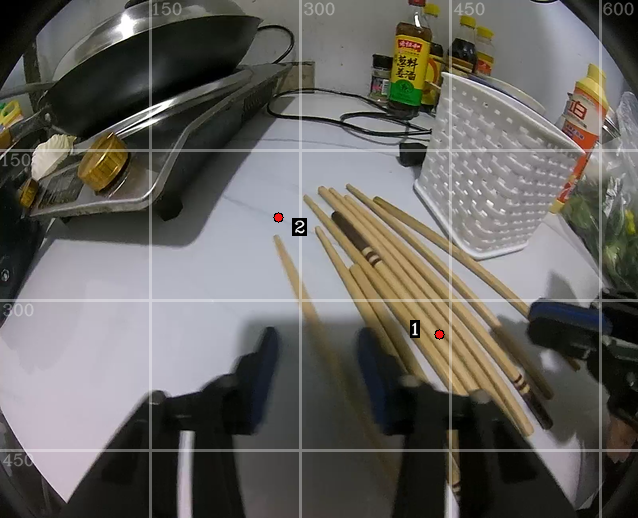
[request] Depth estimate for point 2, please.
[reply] 18.7 centimeters
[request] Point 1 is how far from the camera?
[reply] 12.5 centimeters
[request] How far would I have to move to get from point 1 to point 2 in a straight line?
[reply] 14.2 centimeters
